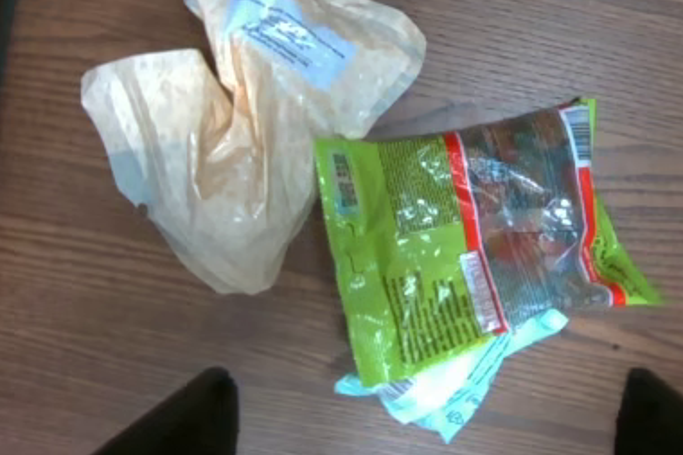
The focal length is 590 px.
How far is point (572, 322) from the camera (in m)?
0.386
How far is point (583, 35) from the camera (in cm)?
37.4
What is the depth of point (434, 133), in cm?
34.9
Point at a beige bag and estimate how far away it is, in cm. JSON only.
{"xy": [319, 51], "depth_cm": 31.5}
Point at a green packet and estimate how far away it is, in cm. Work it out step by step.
Pixel: (471, 247)
Edge pixels: (337, 266), (601, 204)
Apparent span = √((601 - 337)² + (266 - 204)²) = 271 px
Physical span ≈ 16.4 cm
Distance from the camera = focal length · physical span / apparent span = 590 · 16.4 / 271 = 35.7 cm
